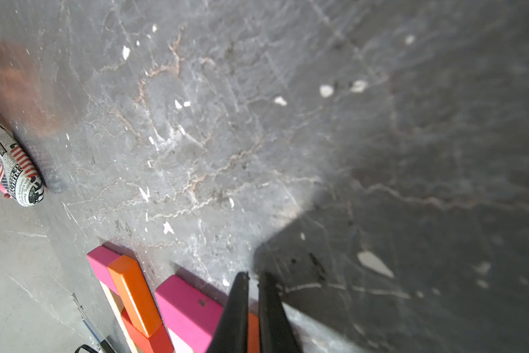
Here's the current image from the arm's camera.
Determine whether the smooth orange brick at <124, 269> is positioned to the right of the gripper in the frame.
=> no
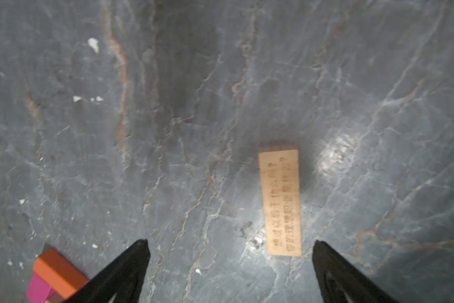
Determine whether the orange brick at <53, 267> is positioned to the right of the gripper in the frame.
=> no
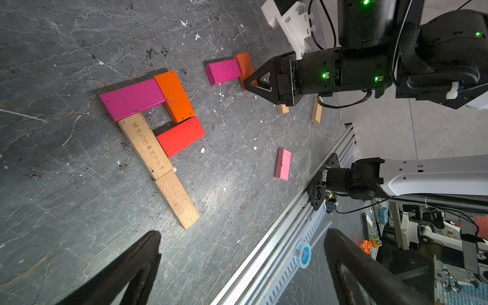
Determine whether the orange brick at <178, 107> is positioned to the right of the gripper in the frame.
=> no
